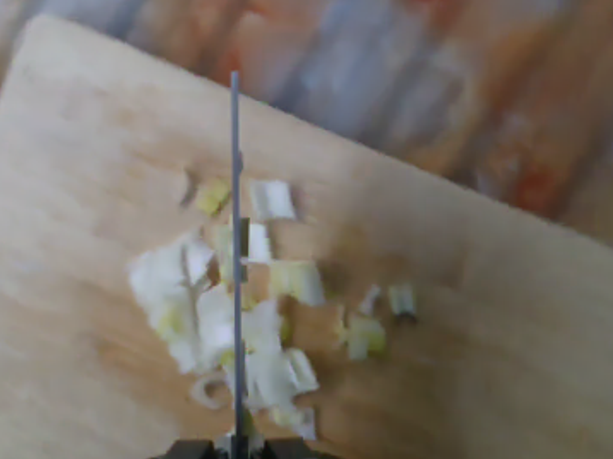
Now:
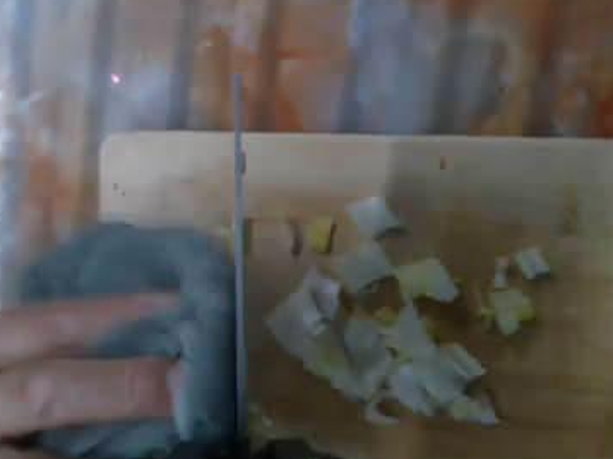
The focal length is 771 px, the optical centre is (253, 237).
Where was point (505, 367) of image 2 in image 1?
[339, 389]
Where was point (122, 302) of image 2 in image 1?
moved
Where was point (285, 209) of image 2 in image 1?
[188, 160]
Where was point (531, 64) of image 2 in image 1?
[480, 113]
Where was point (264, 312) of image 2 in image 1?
[130, 254]
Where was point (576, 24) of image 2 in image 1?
[535, 91]
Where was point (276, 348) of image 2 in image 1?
[129, 292]
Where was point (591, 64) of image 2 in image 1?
[535, 135]
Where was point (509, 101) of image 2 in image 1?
[444, 140]
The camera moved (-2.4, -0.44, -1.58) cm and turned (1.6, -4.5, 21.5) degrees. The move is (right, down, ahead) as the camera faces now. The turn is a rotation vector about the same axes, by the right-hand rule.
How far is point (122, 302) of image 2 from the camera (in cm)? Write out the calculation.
Same point in image 1: it moved, so can't triangulate
Depth ≈ 22.8 cm
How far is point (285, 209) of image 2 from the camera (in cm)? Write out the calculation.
Same point in image 1: (188, 160)
Lens distortion: small
Without the rotation = (188, 160) rotated by (-1.6, 4.5, -21.5) degrees = (228, 199)
Disparity in x = 228 - 285 = -57 px
Pixels from centre = 228 - 253 = -25 px
Depth = (focal length * move right - pixels from centre * move ahead) / disparity = (771 * (-2.4) - (-25) * (-1.58)) / (-57) = (-1850.4 - 39.5) / (-57) = -1889.9 / (-57) = 33.2 cm
